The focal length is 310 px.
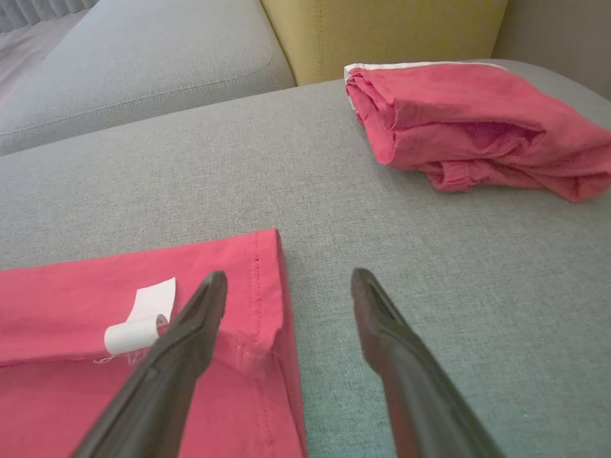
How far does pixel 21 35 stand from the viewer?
2.57 m

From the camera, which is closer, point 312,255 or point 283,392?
point 283,392

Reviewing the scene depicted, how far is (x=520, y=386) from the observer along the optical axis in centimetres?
15.0

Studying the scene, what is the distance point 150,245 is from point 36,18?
13.443ft

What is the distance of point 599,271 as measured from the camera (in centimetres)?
18.7

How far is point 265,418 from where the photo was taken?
14.0cm

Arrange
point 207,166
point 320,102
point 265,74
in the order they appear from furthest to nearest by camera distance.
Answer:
point 265,74 → point 320,102 → point 207,166

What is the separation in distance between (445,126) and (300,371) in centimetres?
17.1

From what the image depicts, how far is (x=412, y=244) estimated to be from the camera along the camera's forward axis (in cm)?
20.5

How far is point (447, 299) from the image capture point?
18.0 cm

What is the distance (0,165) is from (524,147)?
0.51 m

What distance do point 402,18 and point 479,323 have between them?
45.0cm

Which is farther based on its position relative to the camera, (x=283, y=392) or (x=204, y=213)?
(x=204, y=213)

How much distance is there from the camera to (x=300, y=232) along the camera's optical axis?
215 millimetres

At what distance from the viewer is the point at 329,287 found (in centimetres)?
18.8

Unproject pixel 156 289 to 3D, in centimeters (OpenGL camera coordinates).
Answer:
(-8.9, -3.6, -17.9)

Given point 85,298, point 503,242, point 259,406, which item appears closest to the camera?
point 259,406

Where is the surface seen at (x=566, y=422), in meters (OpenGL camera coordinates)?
(0.120, -0.088, -0.139)

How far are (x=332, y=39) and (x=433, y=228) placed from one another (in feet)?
1.24

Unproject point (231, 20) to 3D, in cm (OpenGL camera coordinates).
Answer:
(-15.5, 43.5, -67.1)

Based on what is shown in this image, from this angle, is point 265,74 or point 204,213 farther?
point 265,74

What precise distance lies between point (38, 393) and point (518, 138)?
0.32 m

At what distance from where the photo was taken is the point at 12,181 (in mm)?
305
